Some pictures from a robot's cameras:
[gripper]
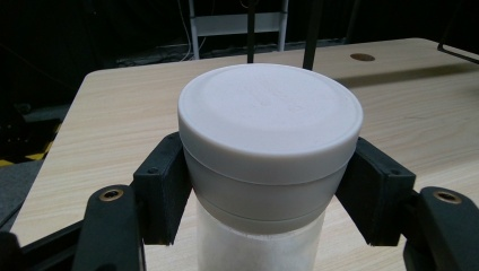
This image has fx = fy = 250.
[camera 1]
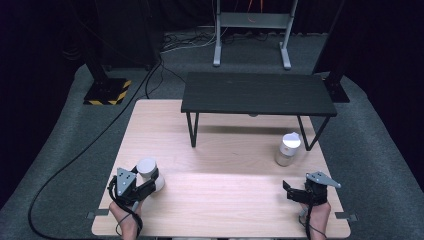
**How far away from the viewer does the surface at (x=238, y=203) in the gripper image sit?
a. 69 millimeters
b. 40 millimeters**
a

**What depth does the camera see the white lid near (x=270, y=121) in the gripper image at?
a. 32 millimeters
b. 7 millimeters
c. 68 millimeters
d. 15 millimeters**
c

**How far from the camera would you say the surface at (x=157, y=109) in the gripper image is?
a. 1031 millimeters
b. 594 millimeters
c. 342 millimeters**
c

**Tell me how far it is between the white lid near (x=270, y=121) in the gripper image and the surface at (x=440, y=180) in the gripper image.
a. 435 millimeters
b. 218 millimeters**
b

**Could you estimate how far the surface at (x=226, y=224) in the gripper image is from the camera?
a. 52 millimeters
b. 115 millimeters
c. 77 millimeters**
c

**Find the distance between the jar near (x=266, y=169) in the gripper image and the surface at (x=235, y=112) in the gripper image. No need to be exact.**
20 millimeters

